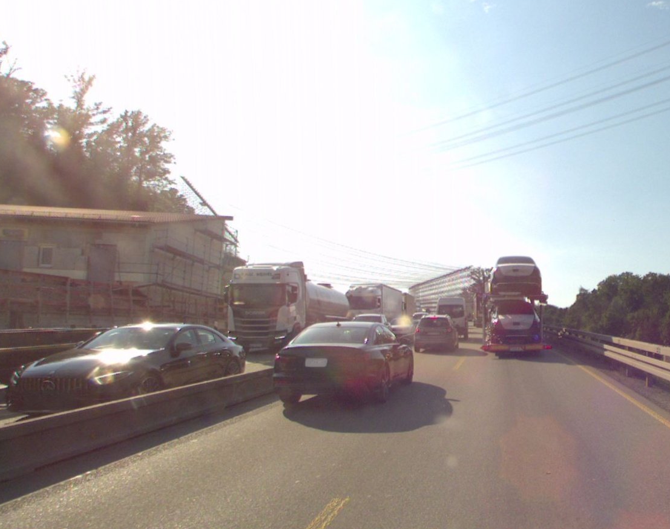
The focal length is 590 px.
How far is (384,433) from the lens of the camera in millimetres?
7720

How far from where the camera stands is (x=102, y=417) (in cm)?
791

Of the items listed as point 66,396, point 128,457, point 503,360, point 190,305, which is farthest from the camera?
point 190,305

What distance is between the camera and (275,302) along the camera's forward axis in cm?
2498

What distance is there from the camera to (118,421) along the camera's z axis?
27.0 feet

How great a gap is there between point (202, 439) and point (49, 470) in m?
1.73

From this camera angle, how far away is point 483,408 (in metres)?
9.24

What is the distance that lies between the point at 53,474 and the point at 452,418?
4747 millimetres

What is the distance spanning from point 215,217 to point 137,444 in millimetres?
39086

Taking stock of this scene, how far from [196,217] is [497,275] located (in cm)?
2821

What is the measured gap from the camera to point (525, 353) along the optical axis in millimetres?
21953

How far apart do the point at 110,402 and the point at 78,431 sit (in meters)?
0.63

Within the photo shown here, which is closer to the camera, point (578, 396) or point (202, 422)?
point (202, 422)

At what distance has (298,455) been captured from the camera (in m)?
6.71

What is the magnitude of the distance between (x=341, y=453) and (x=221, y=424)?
2.86 metres

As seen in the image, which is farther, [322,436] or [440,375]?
[440,375]

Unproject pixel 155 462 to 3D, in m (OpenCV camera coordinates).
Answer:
(-1.78, 2.08, 6.80)

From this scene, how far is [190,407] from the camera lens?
9.77m

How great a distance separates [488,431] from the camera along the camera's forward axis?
7323 mm

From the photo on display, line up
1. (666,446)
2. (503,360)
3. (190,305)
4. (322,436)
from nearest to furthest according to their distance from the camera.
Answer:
(666,446)
(322,436)
(503,360)
(190,305)

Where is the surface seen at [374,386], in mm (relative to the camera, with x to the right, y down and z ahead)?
(684, 1957, 9611)

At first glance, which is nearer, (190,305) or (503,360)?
(503,360)

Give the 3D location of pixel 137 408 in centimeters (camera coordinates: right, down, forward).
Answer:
(-241, 187, 847)
